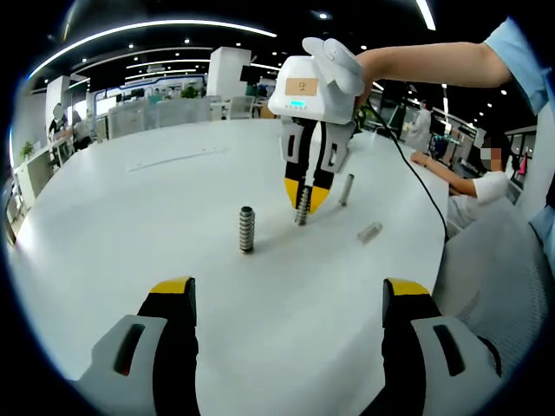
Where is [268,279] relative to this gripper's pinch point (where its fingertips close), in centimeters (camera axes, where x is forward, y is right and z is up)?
(6.0, -2.1, -2.0)

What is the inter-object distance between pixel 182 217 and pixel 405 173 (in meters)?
0.713

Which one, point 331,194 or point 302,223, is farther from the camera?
point 331,194

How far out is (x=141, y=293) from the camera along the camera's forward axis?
0.409 ft

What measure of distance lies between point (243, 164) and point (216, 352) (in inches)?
15.30

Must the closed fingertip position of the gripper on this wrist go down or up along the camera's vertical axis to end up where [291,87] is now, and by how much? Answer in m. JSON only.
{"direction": "up", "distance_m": 0.145}

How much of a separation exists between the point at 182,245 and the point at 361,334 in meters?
0.217

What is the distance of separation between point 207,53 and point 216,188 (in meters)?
6.229

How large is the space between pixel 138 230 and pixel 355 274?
289 mm

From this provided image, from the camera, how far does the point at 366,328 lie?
13.2 cm

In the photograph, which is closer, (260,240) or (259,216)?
(260,240)

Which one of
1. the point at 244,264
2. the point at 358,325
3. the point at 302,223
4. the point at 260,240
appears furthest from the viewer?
the point at 302,223

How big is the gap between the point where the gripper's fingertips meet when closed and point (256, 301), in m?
0.058

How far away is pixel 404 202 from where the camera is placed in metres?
0.372

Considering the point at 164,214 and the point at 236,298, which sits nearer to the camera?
the point at 236,298

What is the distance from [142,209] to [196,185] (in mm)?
115

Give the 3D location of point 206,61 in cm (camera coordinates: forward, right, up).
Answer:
(433.6, -258.9, 463.1)

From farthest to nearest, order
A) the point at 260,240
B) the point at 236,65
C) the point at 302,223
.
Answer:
the point at 236,65
the point at 302,223
the point at 260,240

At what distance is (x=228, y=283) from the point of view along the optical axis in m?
0.163

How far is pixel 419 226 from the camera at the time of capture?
11.53 inches

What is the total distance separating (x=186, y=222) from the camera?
228mm

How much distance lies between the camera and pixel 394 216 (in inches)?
12.32

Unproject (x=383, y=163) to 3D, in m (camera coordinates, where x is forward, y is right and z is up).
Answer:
(0.646, 0.391, 0.155)

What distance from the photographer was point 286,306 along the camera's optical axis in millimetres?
151

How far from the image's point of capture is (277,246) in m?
0.218

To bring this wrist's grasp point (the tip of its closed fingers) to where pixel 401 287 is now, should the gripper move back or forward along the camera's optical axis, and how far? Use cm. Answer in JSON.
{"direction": "back", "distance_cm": 3.3}

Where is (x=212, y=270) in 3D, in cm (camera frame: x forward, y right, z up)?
(17.2, -7.7, -7.2)
